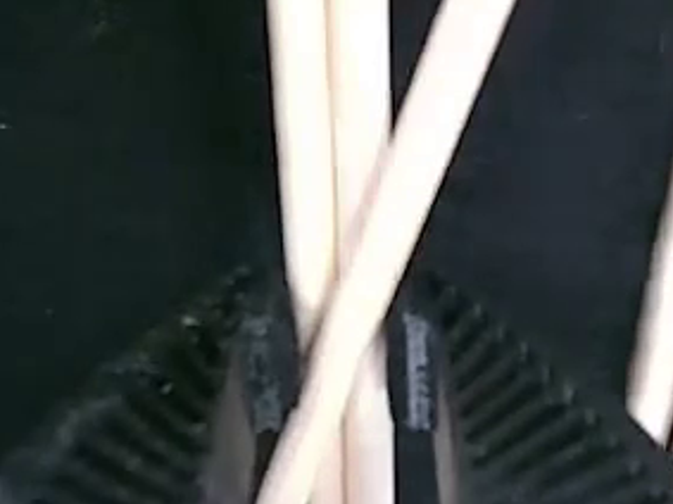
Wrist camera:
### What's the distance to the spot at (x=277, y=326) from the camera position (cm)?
The spot at (x=277, y=326) sits about 12.3 cm away.

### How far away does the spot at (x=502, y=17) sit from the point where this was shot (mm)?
Close to 131 mm.

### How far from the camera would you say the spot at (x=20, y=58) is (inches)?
Somewhere near 5.4 in.

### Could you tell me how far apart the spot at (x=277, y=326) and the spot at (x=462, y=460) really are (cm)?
Roughly 3.0 cm in a straight line.

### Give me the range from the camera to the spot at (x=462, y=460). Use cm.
Roughly 10.2 cm.

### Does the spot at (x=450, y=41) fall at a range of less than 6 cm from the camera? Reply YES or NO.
NO

